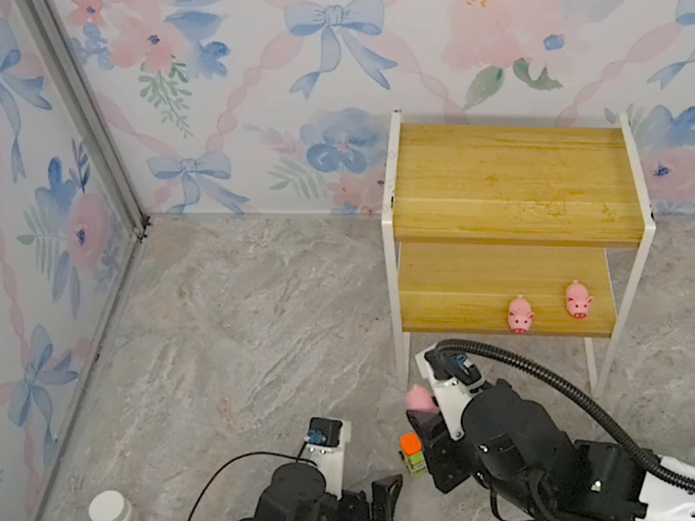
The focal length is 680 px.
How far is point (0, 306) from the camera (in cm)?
88.7
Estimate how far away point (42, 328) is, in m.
0.97
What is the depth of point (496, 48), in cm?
101.3
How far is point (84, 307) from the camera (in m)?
1.10
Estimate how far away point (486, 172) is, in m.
0.81
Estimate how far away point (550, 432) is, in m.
0.57
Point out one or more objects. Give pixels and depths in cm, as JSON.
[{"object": "pink toy pig", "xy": [579, 297], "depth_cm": 88.3}, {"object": "white capped pill bottle", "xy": [112, 510], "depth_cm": 81.9}, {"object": "wooden two-tier white-frame shelf", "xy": [497, 229], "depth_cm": 75.9}]
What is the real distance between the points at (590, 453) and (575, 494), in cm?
4.1
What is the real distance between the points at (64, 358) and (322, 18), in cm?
63.9
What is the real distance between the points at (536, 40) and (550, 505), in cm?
69.6
